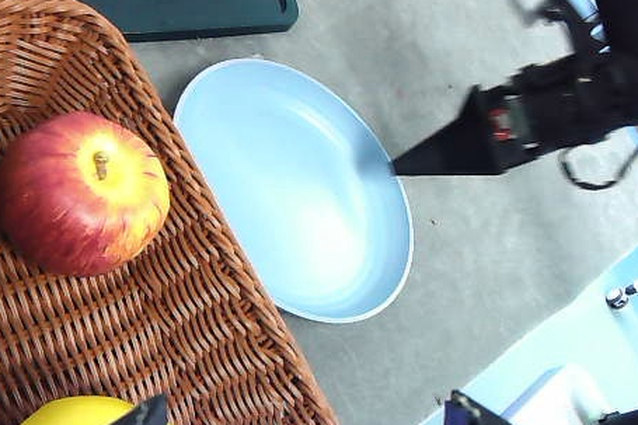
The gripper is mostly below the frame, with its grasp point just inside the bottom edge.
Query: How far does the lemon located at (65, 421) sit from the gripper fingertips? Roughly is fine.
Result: 6 inches
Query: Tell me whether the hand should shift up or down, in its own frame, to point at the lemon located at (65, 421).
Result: down
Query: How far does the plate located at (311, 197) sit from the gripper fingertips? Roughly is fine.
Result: 14 inches
